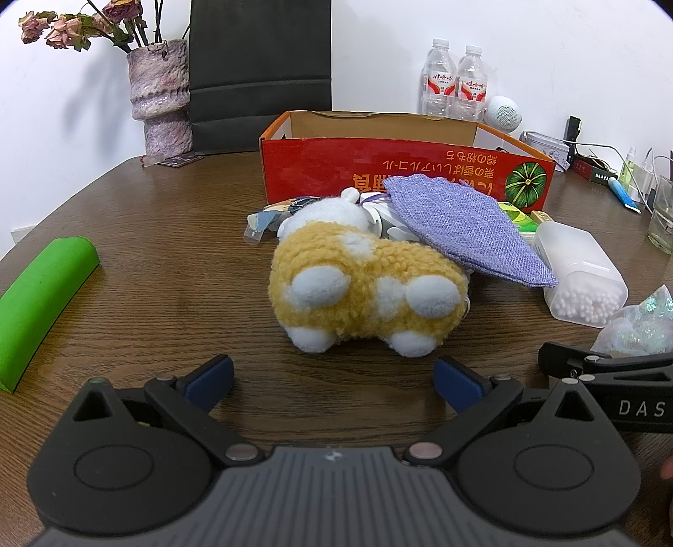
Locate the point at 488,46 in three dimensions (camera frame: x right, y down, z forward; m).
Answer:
(0.322, -0.501, 0.466)

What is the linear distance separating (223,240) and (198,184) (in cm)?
18.1

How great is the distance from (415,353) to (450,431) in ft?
0.282

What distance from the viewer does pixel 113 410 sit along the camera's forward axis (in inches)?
2.59

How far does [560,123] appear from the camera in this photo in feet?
1.804

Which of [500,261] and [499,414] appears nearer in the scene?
[499,414]

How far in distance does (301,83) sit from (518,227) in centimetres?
40.8

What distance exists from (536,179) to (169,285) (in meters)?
0.387

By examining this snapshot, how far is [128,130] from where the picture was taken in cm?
56.9

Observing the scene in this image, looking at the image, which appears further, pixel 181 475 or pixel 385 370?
pixel 385 370

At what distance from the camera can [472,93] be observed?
0.488m

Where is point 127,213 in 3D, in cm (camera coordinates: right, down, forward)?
(-26.5, -9.0, 32.9)

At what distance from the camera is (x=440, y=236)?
187 mm

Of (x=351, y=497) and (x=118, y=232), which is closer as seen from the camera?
(x=351, y=497)

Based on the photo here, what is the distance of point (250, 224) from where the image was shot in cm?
25.7

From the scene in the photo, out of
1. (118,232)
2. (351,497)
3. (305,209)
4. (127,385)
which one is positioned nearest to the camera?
(351,497)

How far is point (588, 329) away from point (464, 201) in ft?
0.462

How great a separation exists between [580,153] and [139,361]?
93.2 cm

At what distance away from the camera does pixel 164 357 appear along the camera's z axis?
162mm

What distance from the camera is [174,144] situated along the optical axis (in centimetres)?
51.2

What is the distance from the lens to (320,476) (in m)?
0.052

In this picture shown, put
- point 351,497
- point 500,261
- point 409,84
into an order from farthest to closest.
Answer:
point 409,84, point 500,261, point 351,497

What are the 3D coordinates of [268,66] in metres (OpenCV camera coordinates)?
(-0.113, -0.364, 0.427)
